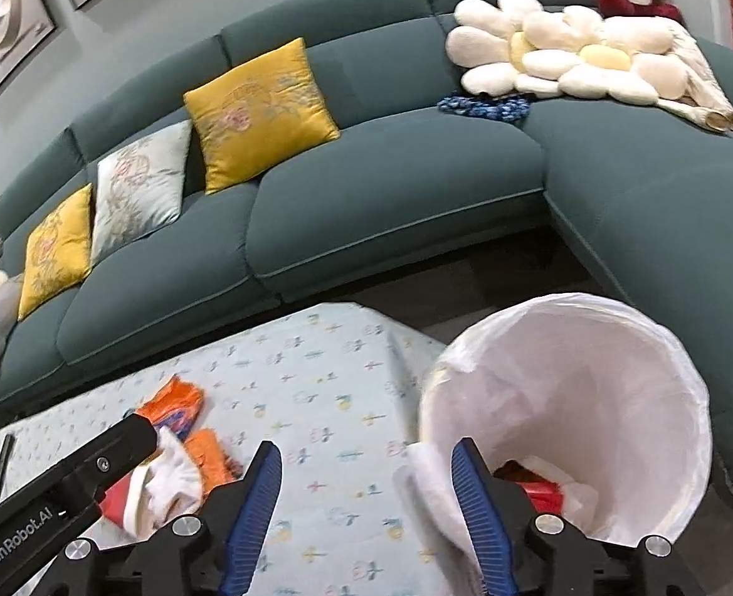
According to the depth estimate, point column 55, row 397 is 98.6 centimeters from the camera.
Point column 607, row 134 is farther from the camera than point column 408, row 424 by 35.1 centimeters.
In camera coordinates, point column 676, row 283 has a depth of 42.0 centimeters.
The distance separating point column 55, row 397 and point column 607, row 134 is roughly 175.7 centimeters.
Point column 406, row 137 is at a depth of 89.9 centimeters.
